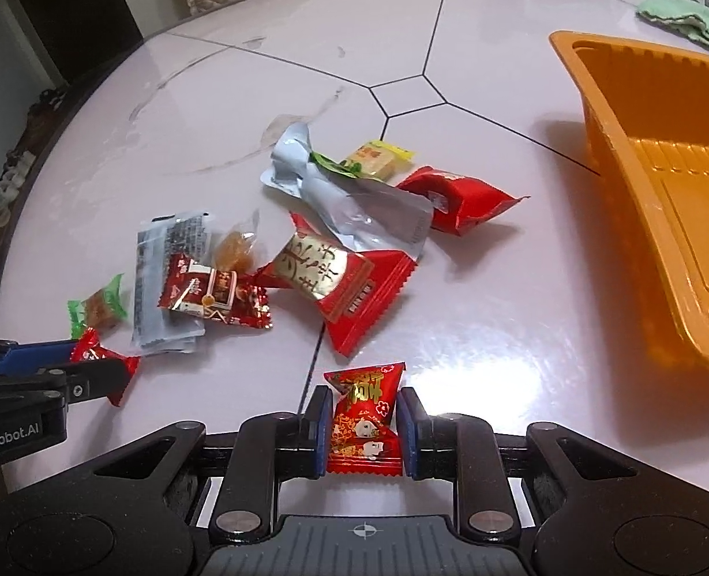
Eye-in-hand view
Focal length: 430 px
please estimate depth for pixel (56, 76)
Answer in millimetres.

I'd say 2244 millimetres.

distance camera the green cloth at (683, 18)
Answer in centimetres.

Looks like 30.2 centimetres.

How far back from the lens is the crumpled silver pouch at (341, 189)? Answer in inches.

It's roughly 8.5 inches from the lens.

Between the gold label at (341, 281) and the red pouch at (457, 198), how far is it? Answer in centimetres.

Looks like 6.6 centimetres.

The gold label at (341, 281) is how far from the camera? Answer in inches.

It's 7.2 inches away.

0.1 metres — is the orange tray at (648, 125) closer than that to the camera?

Nope.

